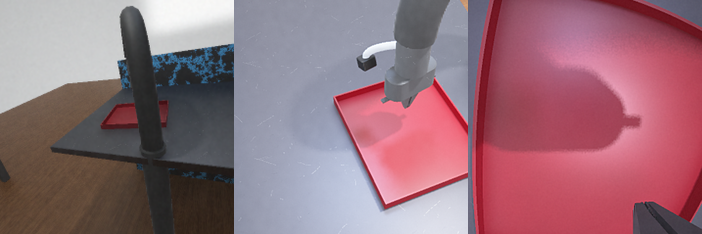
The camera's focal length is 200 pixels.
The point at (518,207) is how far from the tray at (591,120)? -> about 116 mm
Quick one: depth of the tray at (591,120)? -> about 175 mm
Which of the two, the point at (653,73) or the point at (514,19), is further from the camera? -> the point at (653,73)
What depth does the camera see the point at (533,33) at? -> about 150 mm
